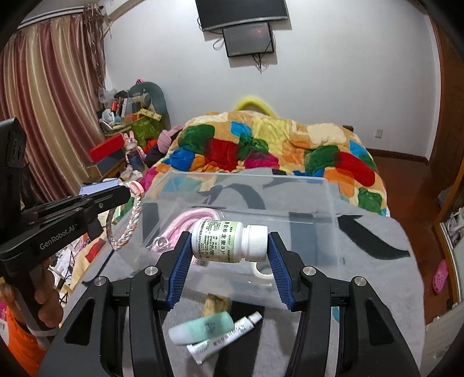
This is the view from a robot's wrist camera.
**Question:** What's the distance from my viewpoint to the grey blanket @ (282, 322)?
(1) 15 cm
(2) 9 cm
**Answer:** 1

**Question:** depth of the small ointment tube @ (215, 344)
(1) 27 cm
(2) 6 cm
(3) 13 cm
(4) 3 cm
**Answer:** 3

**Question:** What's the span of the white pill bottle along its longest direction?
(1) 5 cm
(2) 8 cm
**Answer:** 1

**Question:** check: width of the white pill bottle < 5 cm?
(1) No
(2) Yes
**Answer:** 2

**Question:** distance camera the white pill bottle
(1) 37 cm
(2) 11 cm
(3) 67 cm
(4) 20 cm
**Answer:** 2

